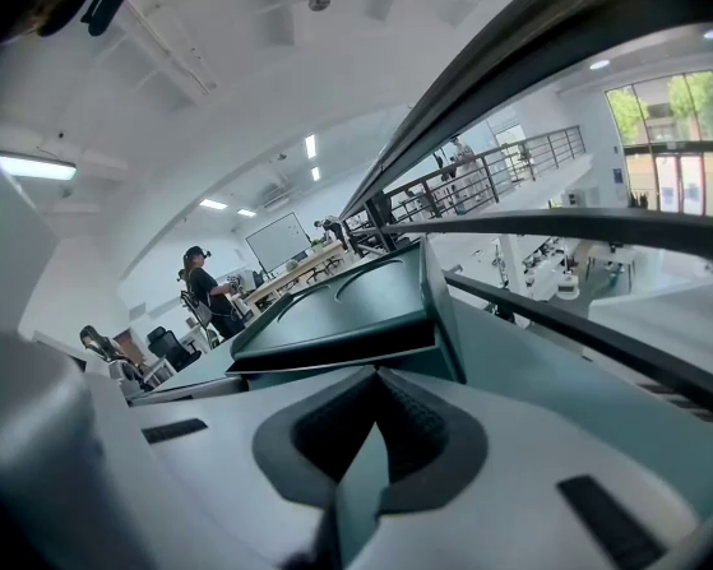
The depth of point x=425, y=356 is 10 cm.
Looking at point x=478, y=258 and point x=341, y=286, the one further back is point x=478, y=258.
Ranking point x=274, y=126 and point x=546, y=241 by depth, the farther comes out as point x=546, y=241.
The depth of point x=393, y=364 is 11 cm.
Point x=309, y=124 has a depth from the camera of 189 cm.
